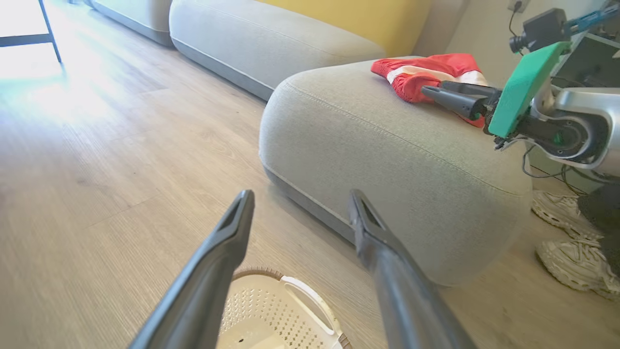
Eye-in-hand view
Please report the distance between the lens and the spot at pixel column 42, row 193. Tell me briefly.
Answer: Somewhere near 55.2 centimetres.
At what distance from the camera does the spot at pixel column 526, row 272 appear? Tell me briefly.
Answer: Maybe 68.6 centimetres.
I want to know how far the spot at pixel column 290, row 326 is from the spot at pixel column 475, row 176. Tell me briefly.
Answer: 38.6 centimetres
What is the distance between the camera and the spot at pixel column 475, row 176? Tell me briefly.
Answer: It's about 37.3 centimetres away.
Tell me how far into the scene the spot at pixel column 405, row 30 sits, measured from the camera. Tell me briefly.
Answer: Estimated at 120.1 centimetres.
What's the camera depth reading for the spot at pixel column 69, row 184? Tell me briefly.
Answer: Around 58.8 centimetres.
